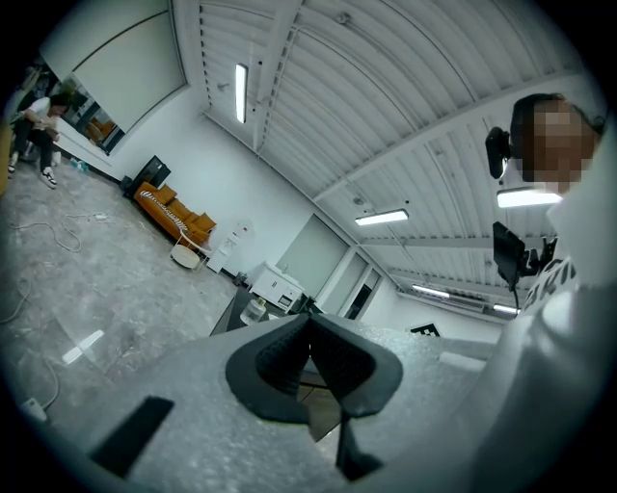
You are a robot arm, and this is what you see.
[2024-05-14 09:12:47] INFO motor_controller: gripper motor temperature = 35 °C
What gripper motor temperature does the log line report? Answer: The log line reports a gripper motor temperature of 35 °C.
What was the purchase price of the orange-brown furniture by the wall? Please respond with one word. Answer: Unknown
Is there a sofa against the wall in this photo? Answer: Yes, there is a sofa against the wall.
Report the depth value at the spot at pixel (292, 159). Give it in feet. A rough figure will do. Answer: 10
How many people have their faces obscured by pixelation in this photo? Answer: One person has a pixelated face.
